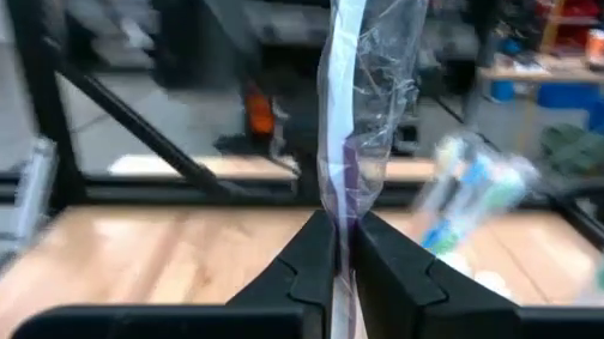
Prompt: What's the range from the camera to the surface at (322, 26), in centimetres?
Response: 16.6 centimetres

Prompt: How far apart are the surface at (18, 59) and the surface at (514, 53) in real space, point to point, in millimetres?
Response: 2606 millimetres

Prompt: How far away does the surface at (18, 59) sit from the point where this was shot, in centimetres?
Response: 47.7 centimetres

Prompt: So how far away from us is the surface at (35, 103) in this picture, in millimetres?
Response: 503 millimetres

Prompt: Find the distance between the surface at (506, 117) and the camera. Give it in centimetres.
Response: 338.6 centimetres

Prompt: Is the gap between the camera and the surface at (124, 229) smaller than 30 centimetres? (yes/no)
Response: no

